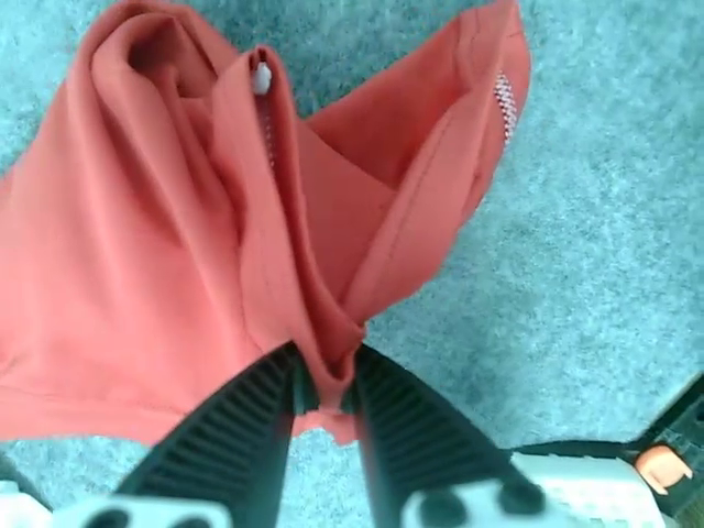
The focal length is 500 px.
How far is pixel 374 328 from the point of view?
0.705ft

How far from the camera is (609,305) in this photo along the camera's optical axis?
0.206 m

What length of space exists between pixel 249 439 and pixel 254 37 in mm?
148

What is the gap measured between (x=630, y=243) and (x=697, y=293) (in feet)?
0.119

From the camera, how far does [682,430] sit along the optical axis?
8.50 inches

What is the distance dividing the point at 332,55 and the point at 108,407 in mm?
158

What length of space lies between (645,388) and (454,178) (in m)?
0.141

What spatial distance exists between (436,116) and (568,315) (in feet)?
0.337

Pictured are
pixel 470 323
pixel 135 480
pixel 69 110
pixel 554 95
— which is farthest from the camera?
pixel 470 323

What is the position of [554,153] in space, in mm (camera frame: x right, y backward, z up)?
(78, -190, 43)

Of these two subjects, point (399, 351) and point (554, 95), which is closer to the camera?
point (554, 95)

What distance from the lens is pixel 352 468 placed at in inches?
9.31

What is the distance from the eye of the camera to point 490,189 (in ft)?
0.640

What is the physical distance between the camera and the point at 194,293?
0.165 metres

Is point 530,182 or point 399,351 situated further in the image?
point 399,351

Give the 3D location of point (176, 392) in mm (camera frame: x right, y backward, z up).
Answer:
(-62, -178, -45)

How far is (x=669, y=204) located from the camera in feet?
0.634

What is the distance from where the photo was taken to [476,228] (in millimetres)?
200

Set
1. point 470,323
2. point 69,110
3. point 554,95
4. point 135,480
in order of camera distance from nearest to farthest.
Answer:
point 135,480
point 69,110
point 554,95
point 470,323

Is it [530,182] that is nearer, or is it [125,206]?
[125,206]

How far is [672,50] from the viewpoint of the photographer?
177mm

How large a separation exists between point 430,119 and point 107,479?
0.747 feet

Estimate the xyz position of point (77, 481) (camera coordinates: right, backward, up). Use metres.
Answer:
(-0.136, -0.248, -0.108)
